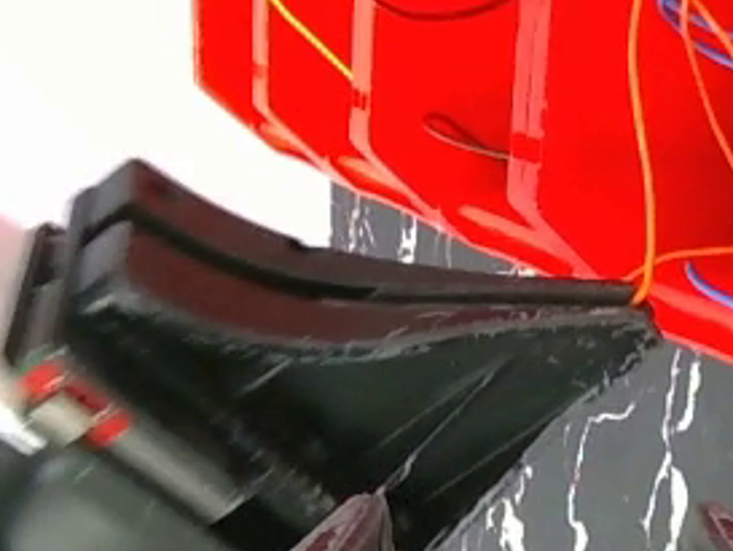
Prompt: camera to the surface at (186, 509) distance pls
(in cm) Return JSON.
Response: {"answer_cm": 21.2}

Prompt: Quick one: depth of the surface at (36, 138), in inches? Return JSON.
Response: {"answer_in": 25.8}

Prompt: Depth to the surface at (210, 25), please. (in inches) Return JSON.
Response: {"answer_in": 24.2}

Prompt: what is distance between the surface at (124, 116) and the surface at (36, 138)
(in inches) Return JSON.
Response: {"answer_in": 2.0}

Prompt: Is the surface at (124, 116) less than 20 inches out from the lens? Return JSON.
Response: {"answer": false}

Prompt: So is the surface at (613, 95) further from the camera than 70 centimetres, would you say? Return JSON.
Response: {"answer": false}

